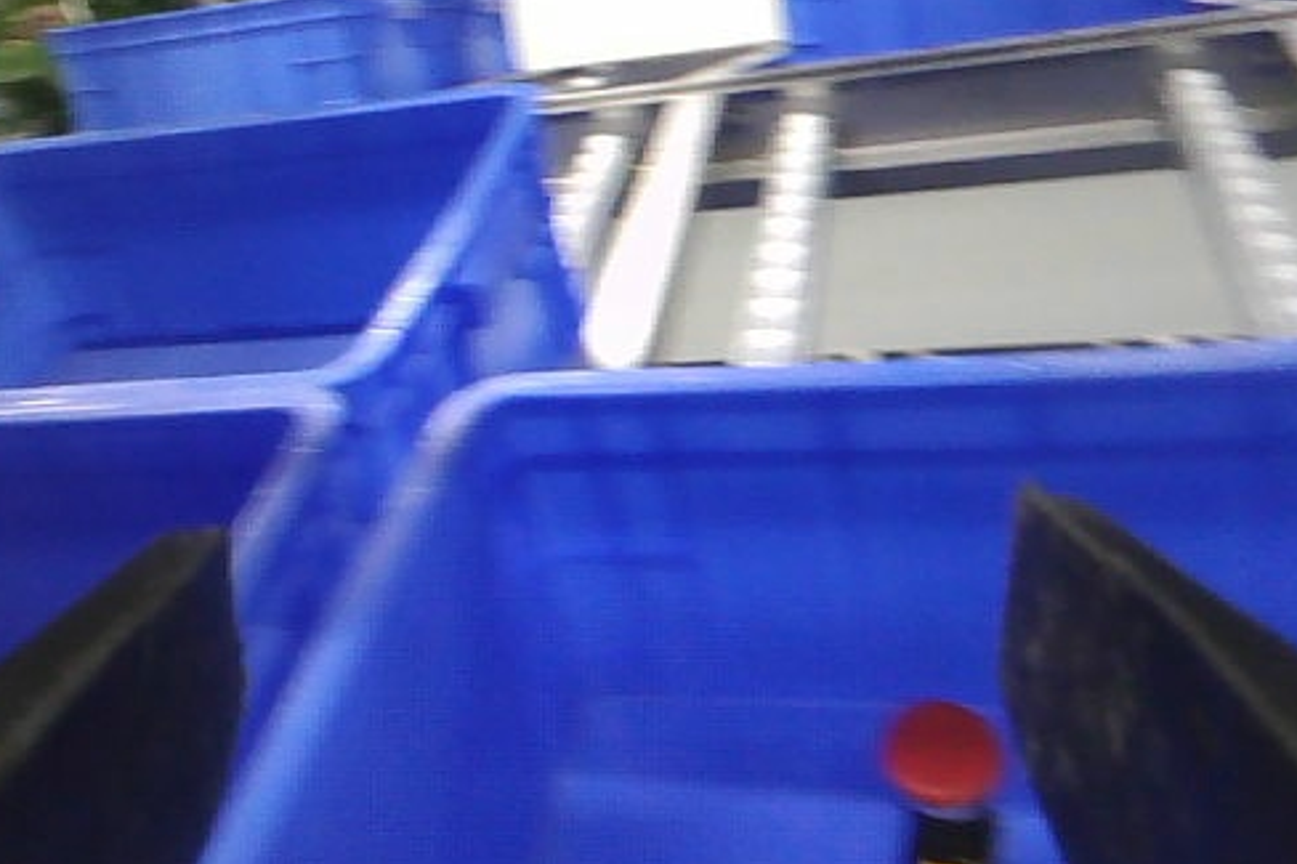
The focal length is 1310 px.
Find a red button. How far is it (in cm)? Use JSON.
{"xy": [939, 753], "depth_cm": 42.7}
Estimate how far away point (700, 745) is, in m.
0.537
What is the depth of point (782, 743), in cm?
53.1
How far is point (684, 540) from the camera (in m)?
0.516
